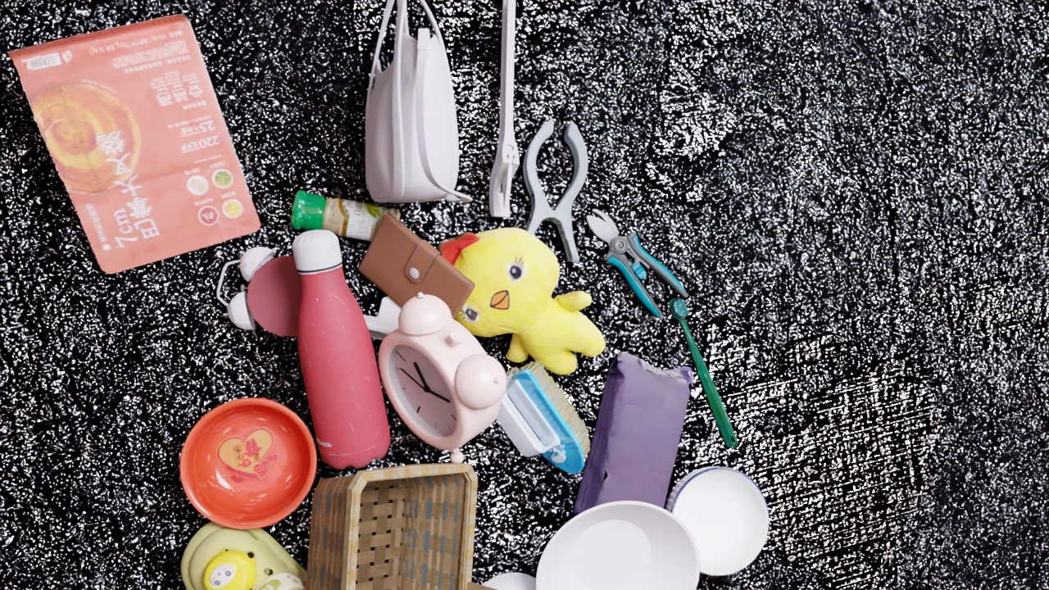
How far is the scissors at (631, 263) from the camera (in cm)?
87.5
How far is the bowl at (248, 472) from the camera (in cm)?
76.9
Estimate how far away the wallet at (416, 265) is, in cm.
78.7
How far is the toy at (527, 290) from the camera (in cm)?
81.0
